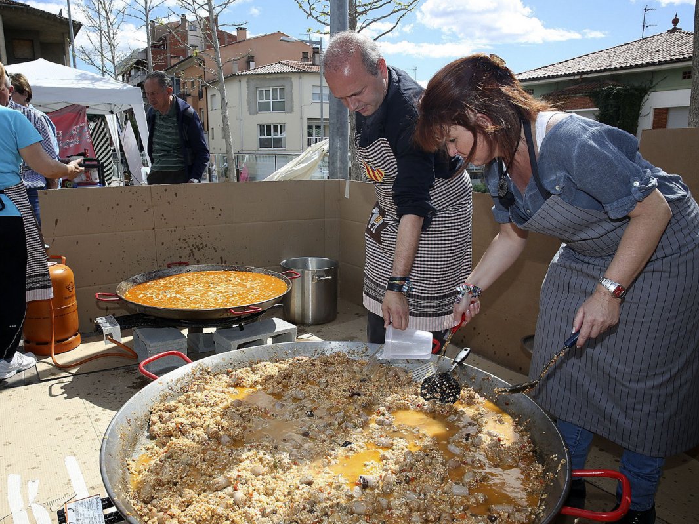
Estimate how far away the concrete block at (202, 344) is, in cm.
385.2
